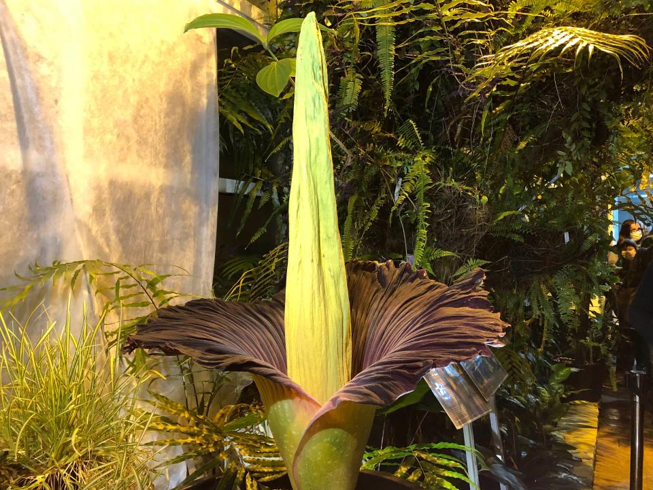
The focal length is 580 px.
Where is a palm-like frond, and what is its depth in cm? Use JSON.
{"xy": [570, 42], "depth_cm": 274.9}
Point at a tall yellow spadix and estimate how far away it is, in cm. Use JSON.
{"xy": [315, 238], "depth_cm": 200.7}
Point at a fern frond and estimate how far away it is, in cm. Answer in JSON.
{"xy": [349, 90], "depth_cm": 325.5}
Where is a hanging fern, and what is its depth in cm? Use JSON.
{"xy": [421, 211], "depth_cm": 320.3}
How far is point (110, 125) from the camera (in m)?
2.77
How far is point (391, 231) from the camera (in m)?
3.67
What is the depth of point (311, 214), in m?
1.99
